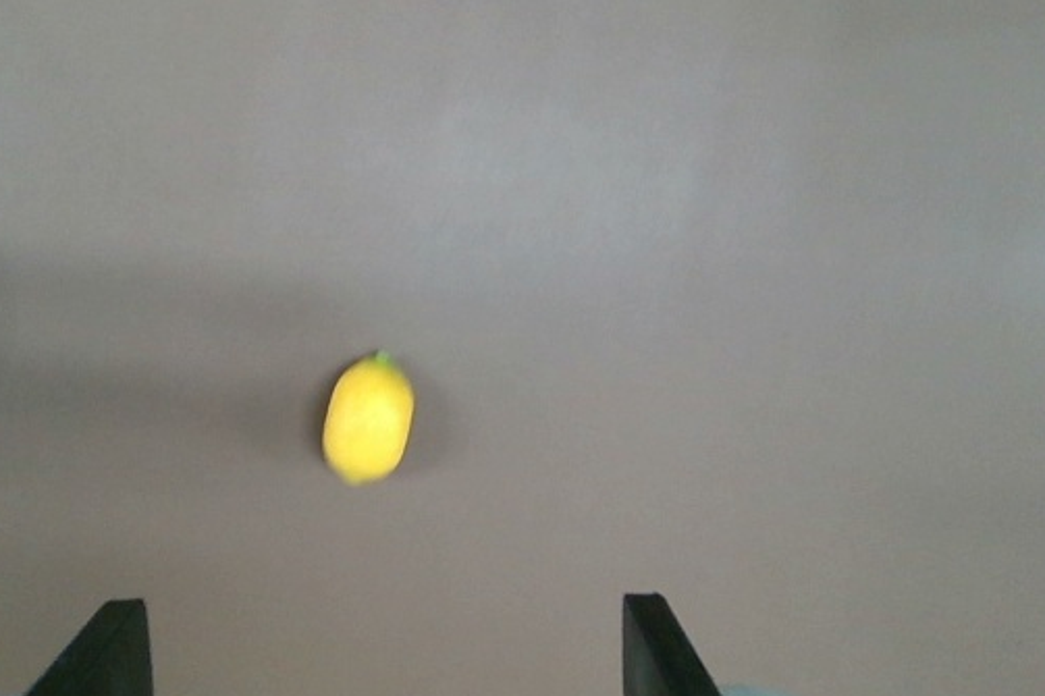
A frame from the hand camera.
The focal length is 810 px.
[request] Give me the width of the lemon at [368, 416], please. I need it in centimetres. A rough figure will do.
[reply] Around 6 cm across.
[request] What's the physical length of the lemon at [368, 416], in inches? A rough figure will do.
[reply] 4 in, roughly.
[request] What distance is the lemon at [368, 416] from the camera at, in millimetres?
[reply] It's about 546 mm away.
